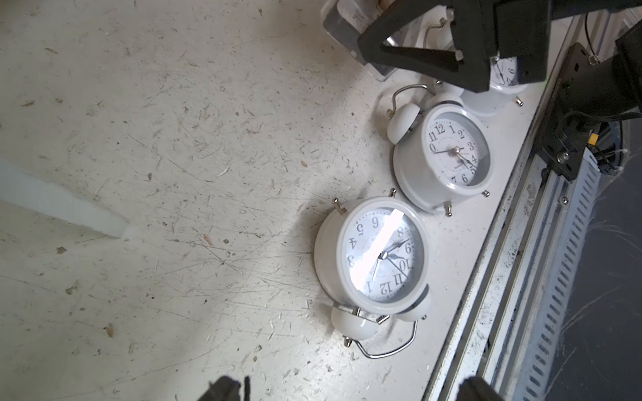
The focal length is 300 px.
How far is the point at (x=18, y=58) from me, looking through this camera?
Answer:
21.7cm.
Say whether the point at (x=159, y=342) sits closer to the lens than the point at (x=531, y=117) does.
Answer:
Yes.
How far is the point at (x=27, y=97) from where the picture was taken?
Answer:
21.4cm.
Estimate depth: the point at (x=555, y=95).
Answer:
36.4cm.
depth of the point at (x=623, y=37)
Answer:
28.2cm.
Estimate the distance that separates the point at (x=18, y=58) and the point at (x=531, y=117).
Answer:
47.0cm.
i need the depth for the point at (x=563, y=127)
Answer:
34.7cm.
